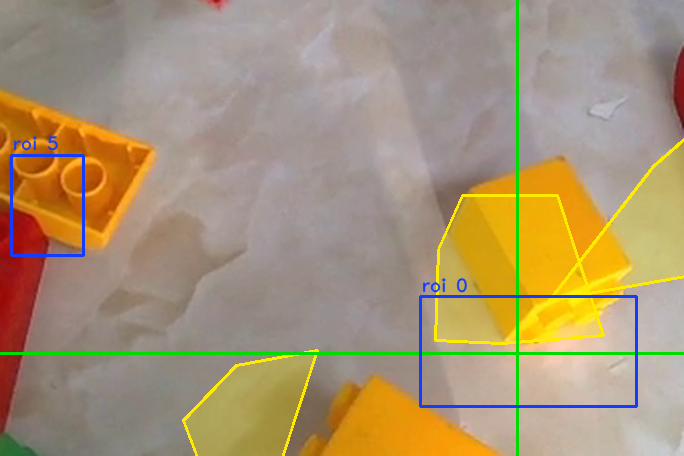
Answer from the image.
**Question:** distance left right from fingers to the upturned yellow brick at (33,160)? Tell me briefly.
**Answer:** About 9.2 cm to the left, I think.

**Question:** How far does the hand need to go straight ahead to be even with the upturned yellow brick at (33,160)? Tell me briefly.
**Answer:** Something like 14.2 cm.

